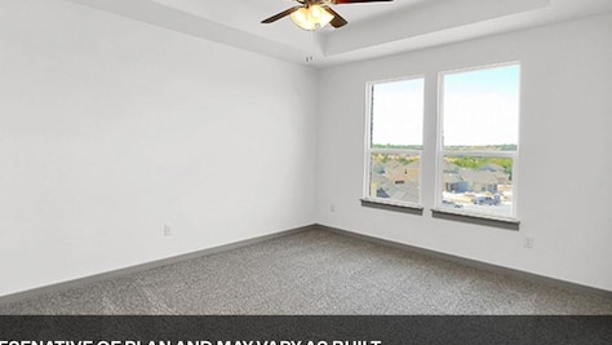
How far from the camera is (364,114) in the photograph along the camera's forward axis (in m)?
5.15

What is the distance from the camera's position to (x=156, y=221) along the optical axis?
3828 mm

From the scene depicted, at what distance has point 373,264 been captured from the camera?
420 cm

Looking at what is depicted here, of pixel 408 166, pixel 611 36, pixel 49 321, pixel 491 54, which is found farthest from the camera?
pixel 408 166

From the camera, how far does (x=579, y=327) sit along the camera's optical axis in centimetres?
291

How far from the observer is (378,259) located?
438 centimetres

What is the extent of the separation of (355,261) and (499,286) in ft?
4.52

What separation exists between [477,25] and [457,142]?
1319 mm

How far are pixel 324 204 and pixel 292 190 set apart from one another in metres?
0.60

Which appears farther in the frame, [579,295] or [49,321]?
[579,295]

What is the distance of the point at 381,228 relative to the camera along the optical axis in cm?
501

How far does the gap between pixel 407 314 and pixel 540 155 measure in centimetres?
209

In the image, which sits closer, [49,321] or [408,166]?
[49,321]

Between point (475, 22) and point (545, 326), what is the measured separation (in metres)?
2.62

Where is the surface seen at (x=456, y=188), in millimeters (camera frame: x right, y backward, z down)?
(1707, -4407, 165)

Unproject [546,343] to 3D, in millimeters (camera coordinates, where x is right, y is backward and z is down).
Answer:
(1586, -2664, 1121)

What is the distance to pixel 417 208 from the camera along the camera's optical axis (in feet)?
15.3

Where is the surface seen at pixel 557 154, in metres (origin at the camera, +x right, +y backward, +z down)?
(2.35, -3.68, -0.18)

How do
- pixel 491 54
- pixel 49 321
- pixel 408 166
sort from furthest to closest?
pixel 408 166
pixel 491 54
pixel 49 321

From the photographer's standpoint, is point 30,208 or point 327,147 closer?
point 30,208

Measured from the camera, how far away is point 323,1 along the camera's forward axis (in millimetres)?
2588

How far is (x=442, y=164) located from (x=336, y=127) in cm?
162

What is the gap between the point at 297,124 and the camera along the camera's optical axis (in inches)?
213
